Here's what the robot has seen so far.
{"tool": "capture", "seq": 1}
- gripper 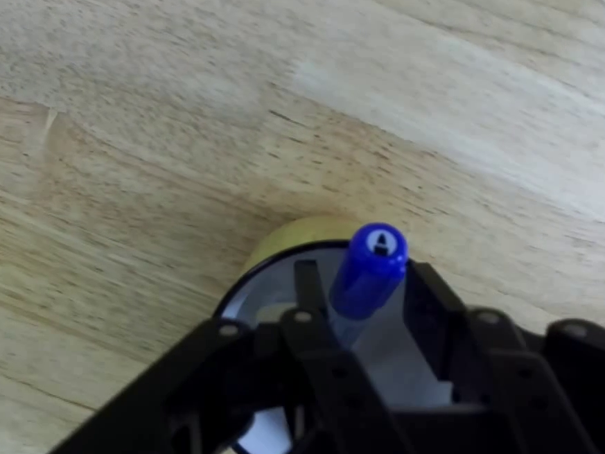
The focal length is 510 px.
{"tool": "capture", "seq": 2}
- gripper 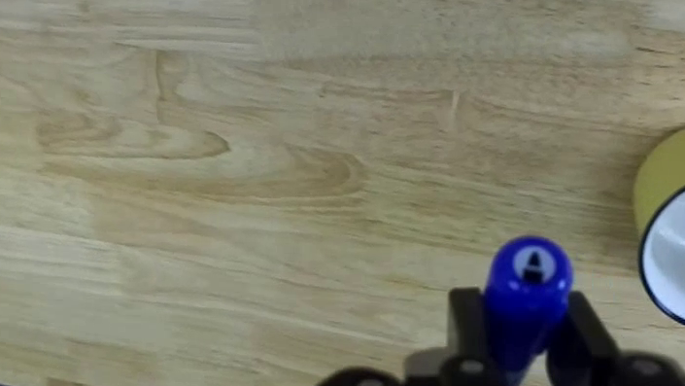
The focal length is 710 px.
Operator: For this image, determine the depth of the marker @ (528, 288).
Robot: That's 14.4 cm.
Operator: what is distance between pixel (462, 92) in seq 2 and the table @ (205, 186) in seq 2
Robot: I get 19.3 cm.
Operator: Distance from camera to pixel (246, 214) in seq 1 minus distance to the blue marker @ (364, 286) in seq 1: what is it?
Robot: That's about 9.9 cm.
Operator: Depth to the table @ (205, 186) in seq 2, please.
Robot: 51.1 cm, roughly.
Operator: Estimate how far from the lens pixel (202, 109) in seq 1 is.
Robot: Around 24.4 cm.
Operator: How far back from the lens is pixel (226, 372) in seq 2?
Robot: I'd say 58.5 cm.
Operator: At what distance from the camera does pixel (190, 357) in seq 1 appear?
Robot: It's 10.7 cm away.
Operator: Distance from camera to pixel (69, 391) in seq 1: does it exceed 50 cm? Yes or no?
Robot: no
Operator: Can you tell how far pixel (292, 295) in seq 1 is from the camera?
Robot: Pixel (292, 295) in seq 1 sits about 17.8 cm away.
